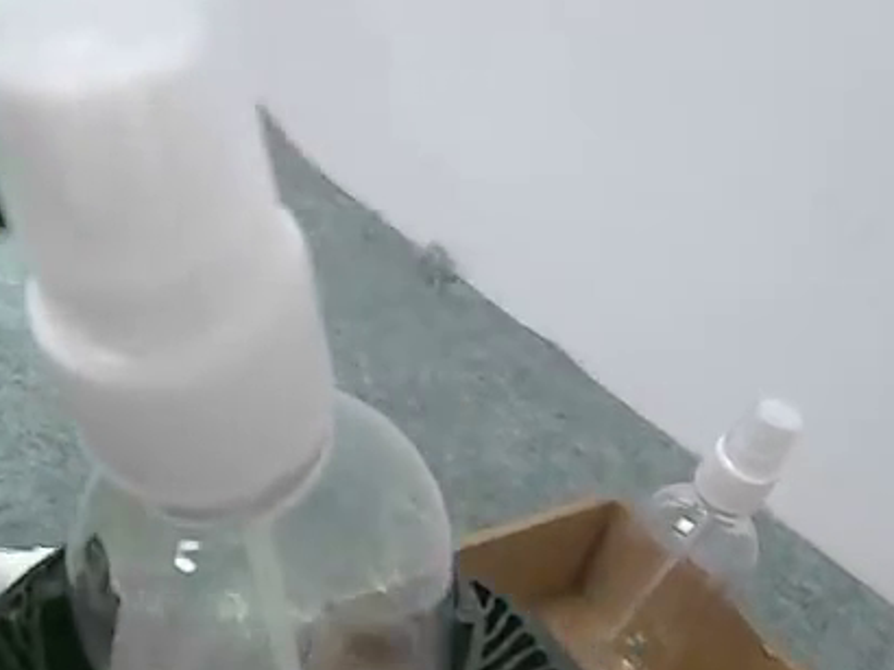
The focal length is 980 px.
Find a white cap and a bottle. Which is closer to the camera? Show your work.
White cap: pixel (744, 465), depth ≈ 31.6 cm
Bottle: pixel (264, 568), depth ≈ 10.5 cm
Comparison: 10.5 < 31.6
Closer to the camera: bottle
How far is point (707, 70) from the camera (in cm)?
49.9
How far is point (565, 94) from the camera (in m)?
0.562
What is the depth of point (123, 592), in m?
0.109
